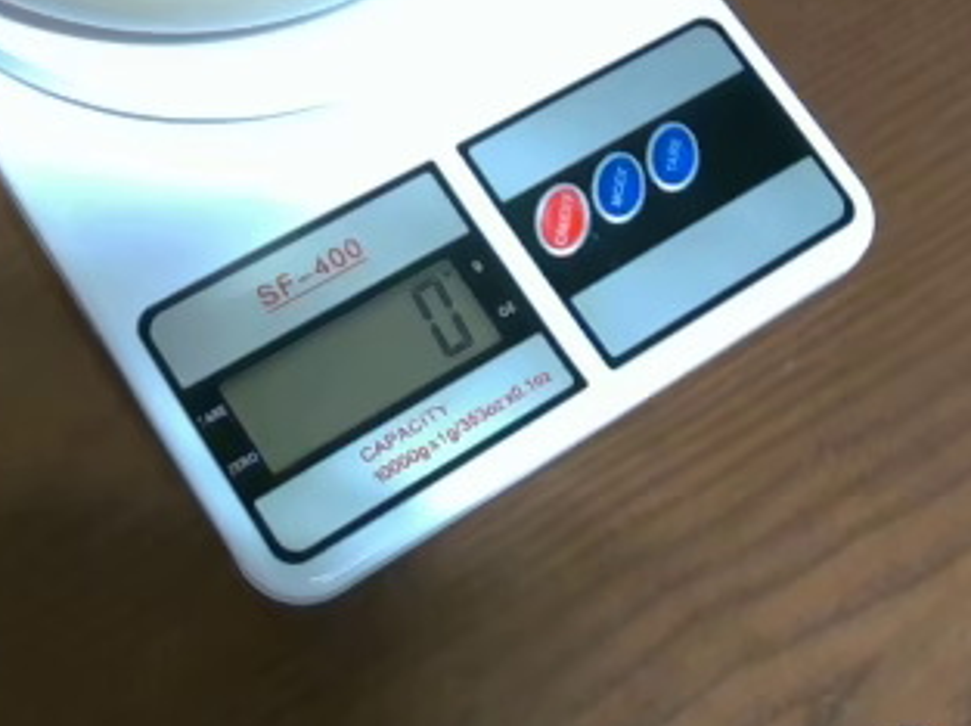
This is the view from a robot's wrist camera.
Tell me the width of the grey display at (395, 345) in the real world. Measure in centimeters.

Just about 2.0 cm.

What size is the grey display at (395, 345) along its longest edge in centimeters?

Looks like 5.1 cm.

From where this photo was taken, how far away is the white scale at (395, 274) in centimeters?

I'd say 19.5 cm.

